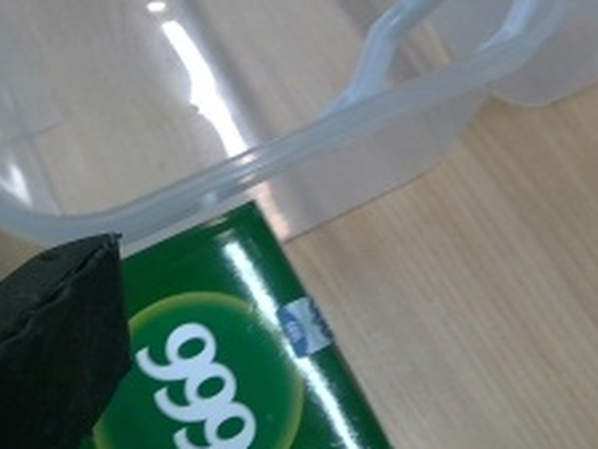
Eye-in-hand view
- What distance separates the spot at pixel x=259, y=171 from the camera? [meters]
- 0.160 m
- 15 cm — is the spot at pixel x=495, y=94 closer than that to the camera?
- nope
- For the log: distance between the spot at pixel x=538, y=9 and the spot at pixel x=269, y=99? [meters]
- 0.132 m
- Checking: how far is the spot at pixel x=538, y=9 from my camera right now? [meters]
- 0.177 m
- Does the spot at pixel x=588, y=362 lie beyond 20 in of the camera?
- nope
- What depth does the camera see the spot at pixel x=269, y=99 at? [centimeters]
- 27.3 cm
